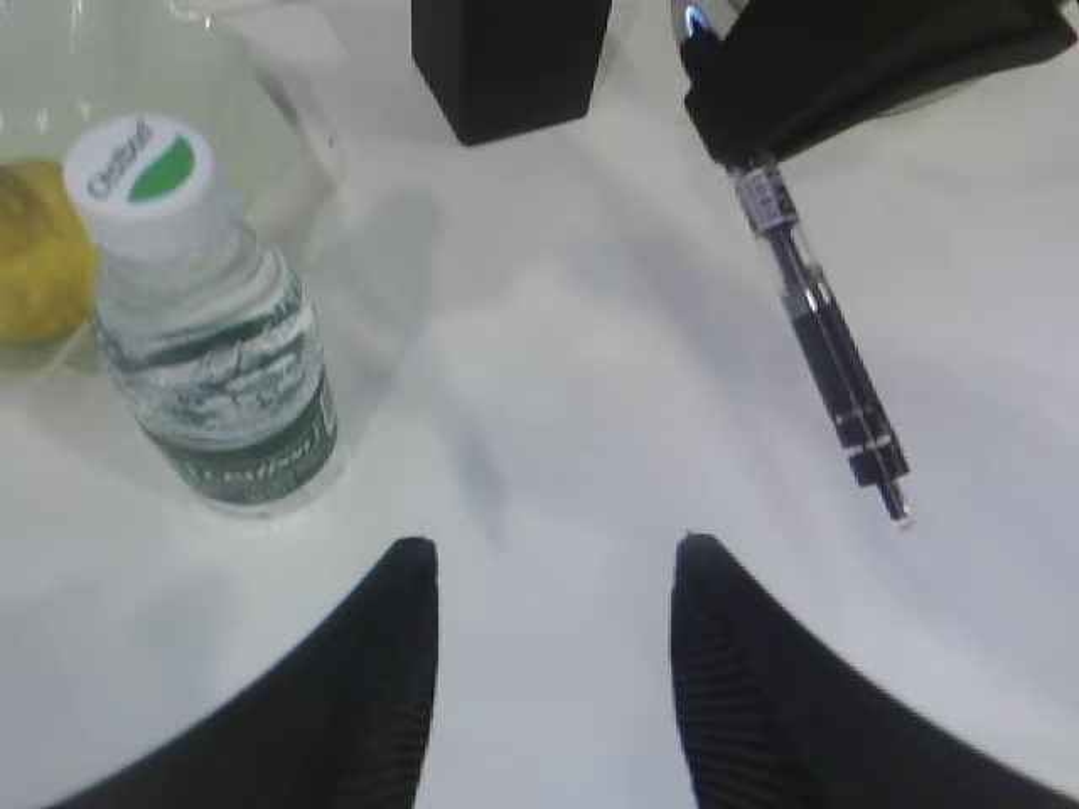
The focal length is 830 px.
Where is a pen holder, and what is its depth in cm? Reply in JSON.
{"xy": [508, 71], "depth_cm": 40.0}
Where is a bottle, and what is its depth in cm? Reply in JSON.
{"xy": [204, 316], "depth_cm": 21.5}
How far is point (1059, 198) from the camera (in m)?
0.467
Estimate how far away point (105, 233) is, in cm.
18.6
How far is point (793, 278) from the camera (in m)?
0.152
